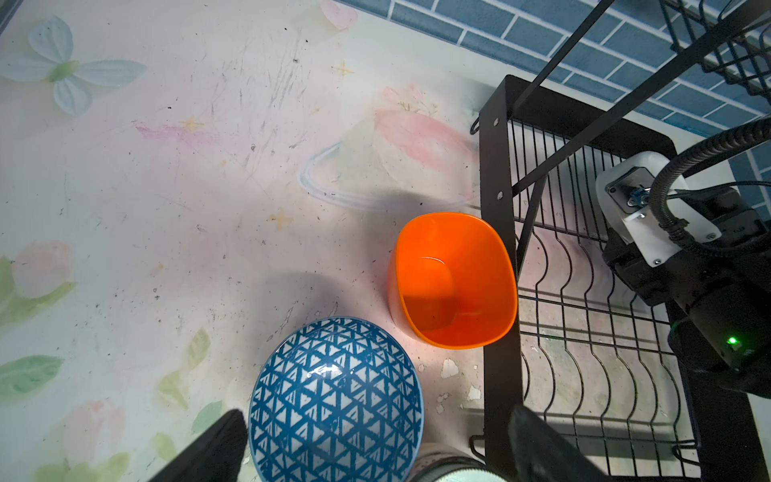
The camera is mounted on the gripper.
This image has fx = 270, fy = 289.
What's the left-right separation from the fingertips to the orange bowl at [451, 273], in cm? -> right 8.7
If the end effector travels 4 cm straight along where it's pointed, does it stop short of the blue-and-white geometric bowl at [335, 410]? Reply YES or NO. -> YES
lateral offset of the blue-and-white geometric bowl at [335, 410] from the gripper fingers, in cm? -> left 3.4
How far ahead of your fingertips is the dish rack at [584, 362], counting only the way the gripper faces, in cm? Digits only. -> 17.1
If the hand keeps moving straight where it points, how far until the fingertips are level with the orange bowl at [451, 273], in cm? Digits only. -> 21.2
Do I correct left or right to get aligned with the dish rack at [584, 362]? -> right
